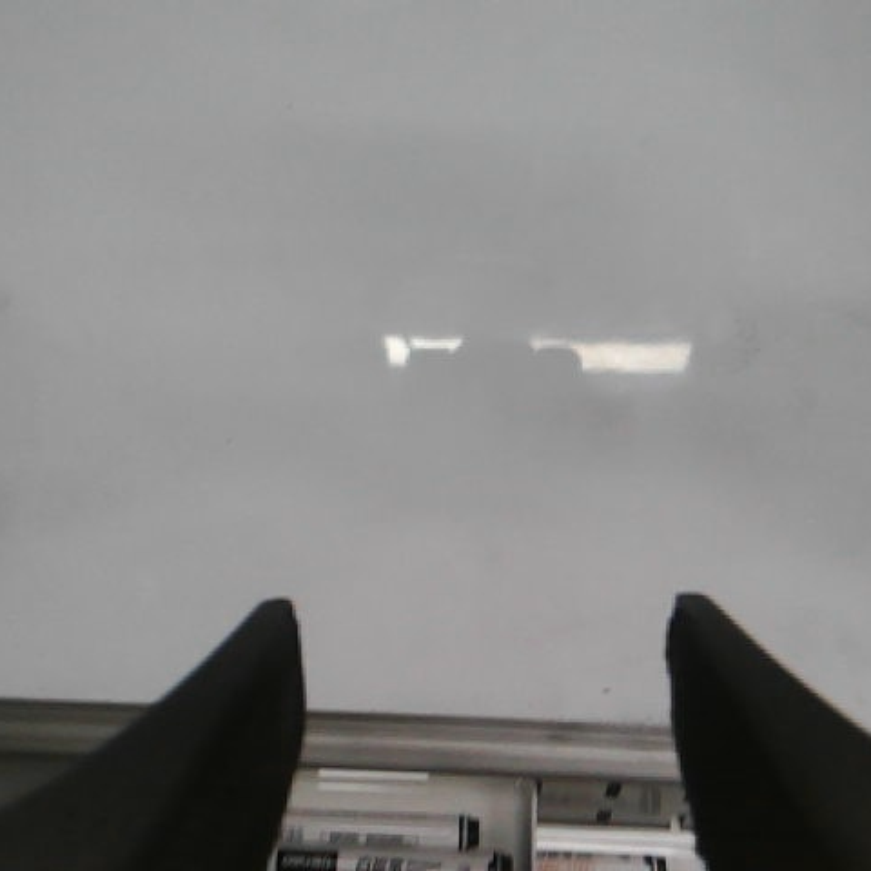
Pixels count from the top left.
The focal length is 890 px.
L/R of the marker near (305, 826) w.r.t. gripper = left
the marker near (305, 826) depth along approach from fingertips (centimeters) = 13.3
